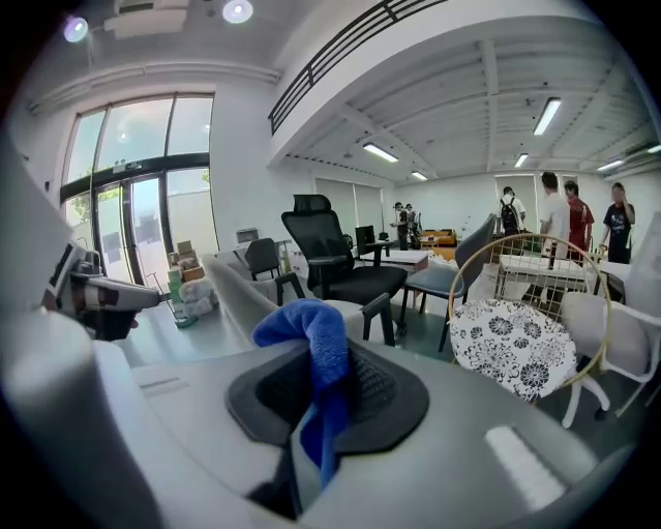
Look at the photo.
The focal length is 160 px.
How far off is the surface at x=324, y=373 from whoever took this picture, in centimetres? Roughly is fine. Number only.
8
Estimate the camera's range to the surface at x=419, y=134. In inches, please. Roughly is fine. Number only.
91
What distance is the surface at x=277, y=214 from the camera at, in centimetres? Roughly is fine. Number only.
324
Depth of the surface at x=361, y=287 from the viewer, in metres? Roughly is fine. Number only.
0.84
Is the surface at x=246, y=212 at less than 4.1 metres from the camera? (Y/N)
Y.
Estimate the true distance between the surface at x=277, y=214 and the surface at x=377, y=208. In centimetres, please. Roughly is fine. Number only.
368
